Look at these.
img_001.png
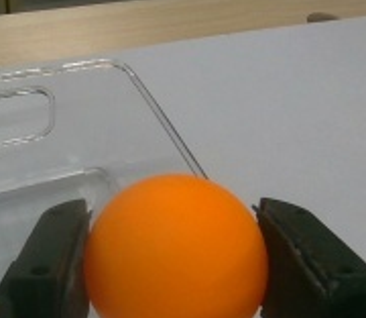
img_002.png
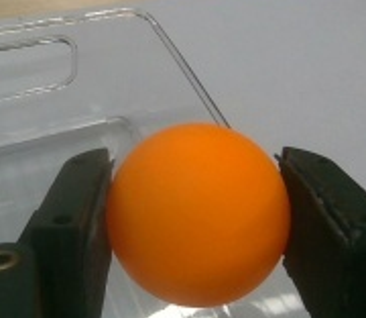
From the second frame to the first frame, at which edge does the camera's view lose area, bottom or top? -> bottom
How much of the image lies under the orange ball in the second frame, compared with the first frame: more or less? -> more
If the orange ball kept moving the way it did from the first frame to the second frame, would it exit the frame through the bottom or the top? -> the top
